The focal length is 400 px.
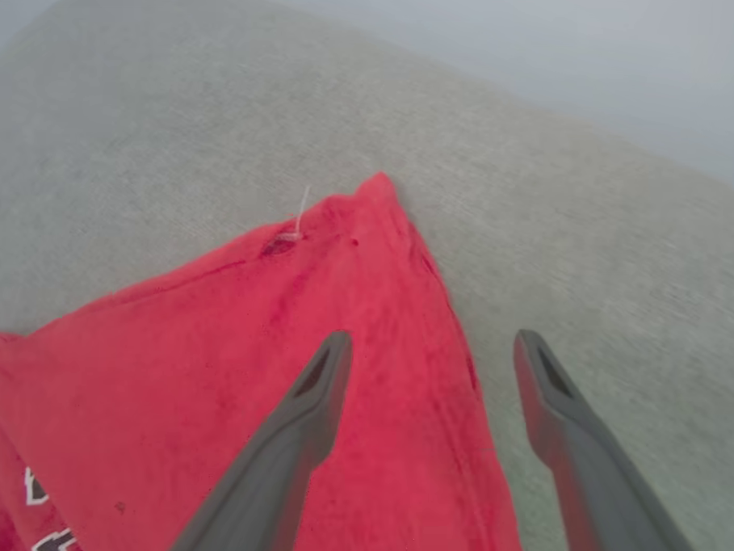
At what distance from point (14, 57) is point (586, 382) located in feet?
1.769

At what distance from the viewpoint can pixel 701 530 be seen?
0.139 m

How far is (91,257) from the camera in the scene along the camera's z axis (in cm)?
25.9

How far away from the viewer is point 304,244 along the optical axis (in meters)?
0.220

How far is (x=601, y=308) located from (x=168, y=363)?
218mm

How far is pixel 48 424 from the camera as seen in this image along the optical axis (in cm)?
21.6

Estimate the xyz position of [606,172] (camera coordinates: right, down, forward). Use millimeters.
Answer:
(135, -59, 210)

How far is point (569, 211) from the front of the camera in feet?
0.668

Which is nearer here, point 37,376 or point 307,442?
point 307,442

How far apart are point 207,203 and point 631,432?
0.254 meters

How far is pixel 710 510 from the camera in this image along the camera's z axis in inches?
5.53

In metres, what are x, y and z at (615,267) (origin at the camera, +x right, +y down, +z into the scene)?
(0.125, -0.004, 0.186)

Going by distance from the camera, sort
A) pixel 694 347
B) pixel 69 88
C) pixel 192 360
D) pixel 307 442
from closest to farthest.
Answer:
pixel 307 442
pixel 694 347
pixel 192 360
pixel 69 88

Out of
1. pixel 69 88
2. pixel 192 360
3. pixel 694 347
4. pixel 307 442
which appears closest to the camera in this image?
pixel 307 442

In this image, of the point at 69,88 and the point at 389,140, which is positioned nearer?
the point at 389,140

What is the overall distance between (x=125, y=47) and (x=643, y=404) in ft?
1.464

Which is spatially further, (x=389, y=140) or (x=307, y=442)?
(x=389, y=140)

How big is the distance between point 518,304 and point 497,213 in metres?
0.053

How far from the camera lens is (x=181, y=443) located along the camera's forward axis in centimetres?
19.8

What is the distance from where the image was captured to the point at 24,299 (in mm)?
259

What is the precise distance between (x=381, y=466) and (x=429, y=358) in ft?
0.164

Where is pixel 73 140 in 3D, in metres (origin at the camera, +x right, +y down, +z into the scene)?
(-0.210, -0.097, 0.309)

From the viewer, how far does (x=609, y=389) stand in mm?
165
